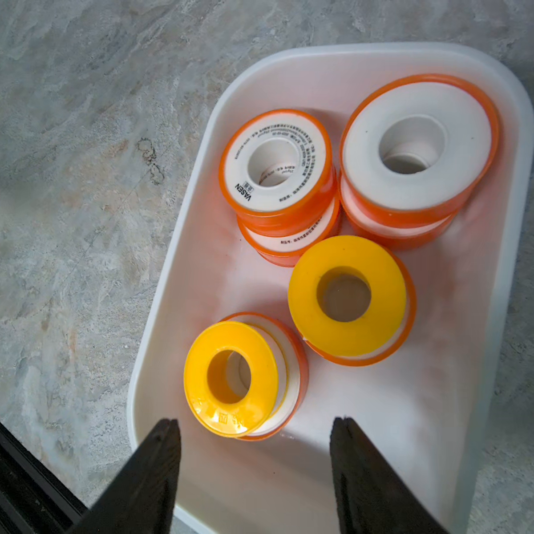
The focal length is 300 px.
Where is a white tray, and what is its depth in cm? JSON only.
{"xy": [416, 399], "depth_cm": 17.3}
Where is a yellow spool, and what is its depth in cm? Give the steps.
Position in the image: (354, 340)
Opposite edges: (295, 325), (403, 277)
Apparent span = sqrt((403 - 295)**2 + (325 - 277)**2) = 118 px
Physical span ~ 5.7 cm
Distance from the camera = focal length * physical span / apparent span = 300 * 5.7 / 118 = 14.5 cm
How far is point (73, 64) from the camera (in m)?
0.36
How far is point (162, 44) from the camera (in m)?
0.31
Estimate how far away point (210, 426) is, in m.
0.16
